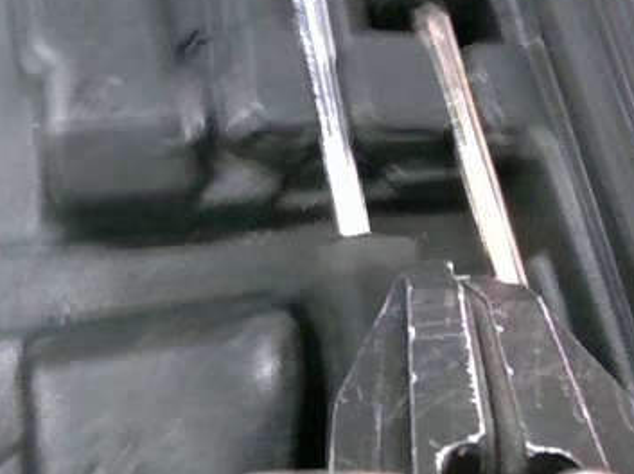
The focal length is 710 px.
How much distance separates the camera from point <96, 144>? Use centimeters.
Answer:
10.6 cm
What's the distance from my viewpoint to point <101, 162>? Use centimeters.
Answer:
10.6 cm
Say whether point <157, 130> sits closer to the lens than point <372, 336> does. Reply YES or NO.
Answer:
NO
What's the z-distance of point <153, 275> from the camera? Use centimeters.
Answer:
10.8 cm
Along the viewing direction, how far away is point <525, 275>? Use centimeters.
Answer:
11.4 cm
